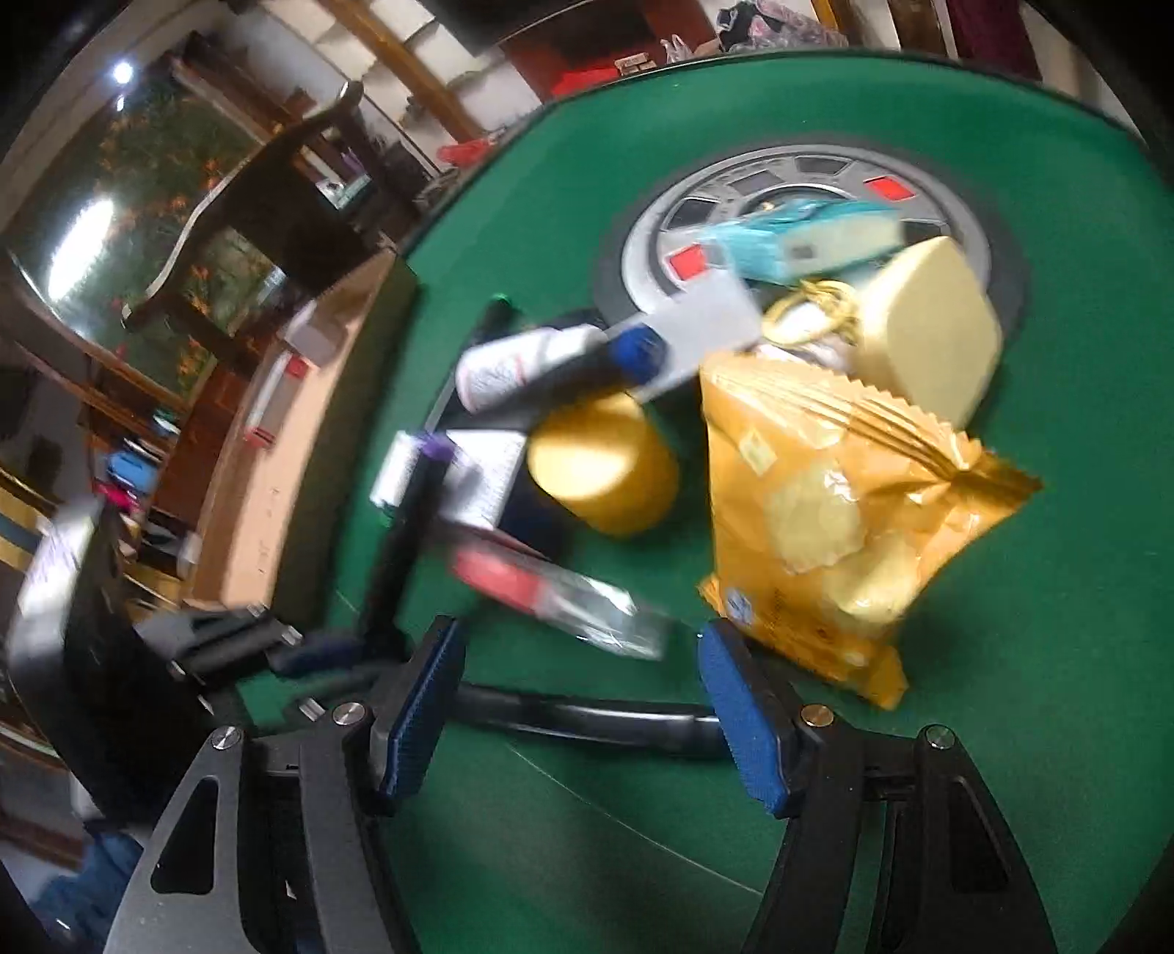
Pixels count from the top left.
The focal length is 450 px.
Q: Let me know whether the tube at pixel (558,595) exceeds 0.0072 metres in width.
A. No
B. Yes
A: B. Yes
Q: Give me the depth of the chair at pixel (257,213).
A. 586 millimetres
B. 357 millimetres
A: B. 357 millimetres
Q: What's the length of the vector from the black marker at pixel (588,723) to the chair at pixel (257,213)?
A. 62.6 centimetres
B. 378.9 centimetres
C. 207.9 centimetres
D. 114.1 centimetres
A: A. 62.6 centimetres
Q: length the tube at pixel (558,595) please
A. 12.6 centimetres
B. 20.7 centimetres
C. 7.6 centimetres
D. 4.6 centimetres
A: C. 7.6 centimetres
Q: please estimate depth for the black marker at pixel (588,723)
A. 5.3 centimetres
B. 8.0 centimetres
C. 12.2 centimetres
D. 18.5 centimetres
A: C. 12.2 centimetres
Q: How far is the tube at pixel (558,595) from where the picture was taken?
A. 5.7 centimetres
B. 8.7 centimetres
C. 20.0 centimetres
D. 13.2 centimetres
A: D. 13.2 centimetres
